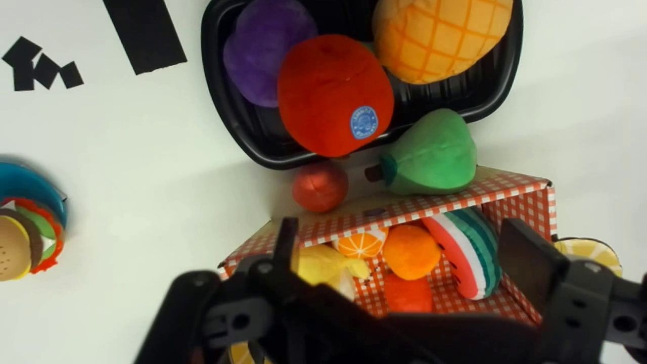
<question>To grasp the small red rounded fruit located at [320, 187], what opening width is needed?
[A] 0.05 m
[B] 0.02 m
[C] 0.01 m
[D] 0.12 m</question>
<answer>A</answer>
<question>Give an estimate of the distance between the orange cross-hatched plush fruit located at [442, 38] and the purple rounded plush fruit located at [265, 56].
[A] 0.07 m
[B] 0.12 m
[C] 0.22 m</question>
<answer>B</answer>
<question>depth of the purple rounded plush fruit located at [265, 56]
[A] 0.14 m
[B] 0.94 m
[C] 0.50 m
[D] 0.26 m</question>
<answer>D</answer>
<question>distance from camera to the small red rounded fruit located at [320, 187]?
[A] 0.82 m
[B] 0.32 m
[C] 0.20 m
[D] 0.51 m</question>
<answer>B</answer>
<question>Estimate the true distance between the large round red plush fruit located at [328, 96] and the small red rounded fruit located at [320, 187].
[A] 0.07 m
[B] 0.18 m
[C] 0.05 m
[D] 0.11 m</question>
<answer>D</answer>
